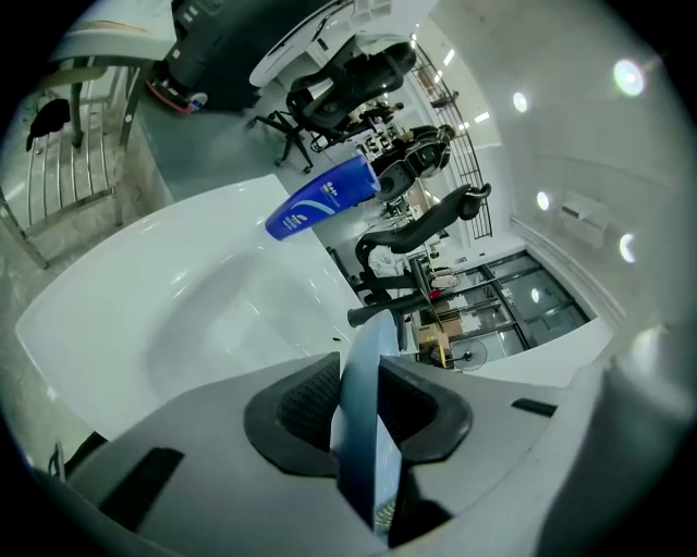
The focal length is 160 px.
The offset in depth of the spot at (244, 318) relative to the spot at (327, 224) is -124 cm.
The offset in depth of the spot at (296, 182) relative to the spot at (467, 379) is 115 cm.
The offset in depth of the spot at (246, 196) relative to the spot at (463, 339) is -317 cm.
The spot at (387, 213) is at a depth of 404 cm.
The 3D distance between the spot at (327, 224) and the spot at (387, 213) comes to 300 cm.
